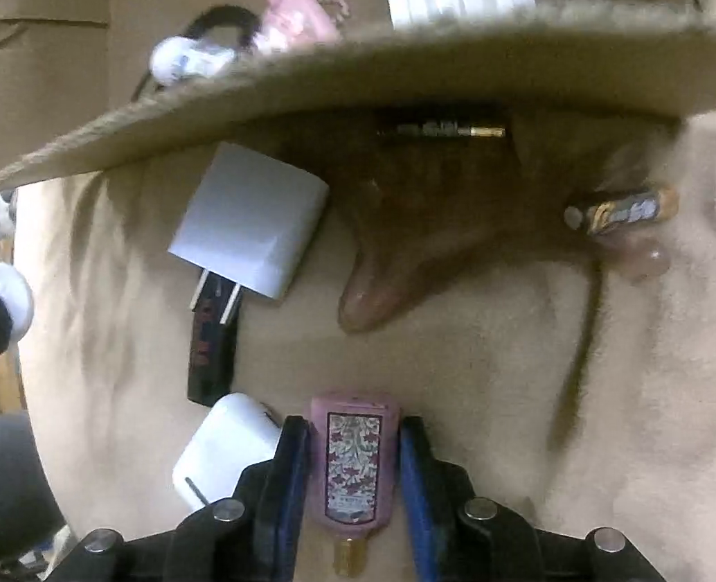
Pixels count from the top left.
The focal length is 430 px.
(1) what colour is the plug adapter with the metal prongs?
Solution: White
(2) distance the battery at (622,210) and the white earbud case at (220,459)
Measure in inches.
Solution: Around 5.9 inches
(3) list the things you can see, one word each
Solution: bottle, charger, case, batteries, cloth, cardboard, gripper
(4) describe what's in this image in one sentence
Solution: A gripper's dark fingers are around a small pink bottle with a patterned label, with a white plug adapter, a white case, batteries and a brown translucent item on tan cloth near a cardboard edge.
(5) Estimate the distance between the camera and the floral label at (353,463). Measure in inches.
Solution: Around 4.4 inches
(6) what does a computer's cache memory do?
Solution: It keeps frequently used data close to the processor so it can be accessed faster.
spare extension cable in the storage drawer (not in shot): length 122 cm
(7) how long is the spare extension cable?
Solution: 122 cm
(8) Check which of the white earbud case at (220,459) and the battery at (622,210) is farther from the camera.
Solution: The white earbud case
